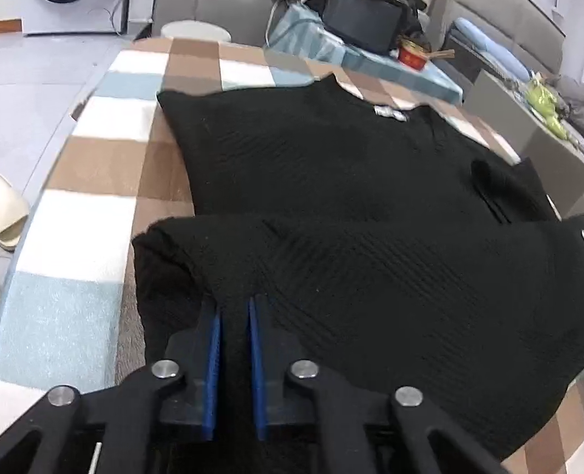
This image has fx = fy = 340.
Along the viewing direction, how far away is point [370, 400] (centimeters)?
Around 8.0 cm.
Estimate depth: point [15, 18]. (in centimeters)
116.1 cm.
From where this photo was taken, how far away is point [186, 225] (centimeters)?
Roughly 15.3 cm.
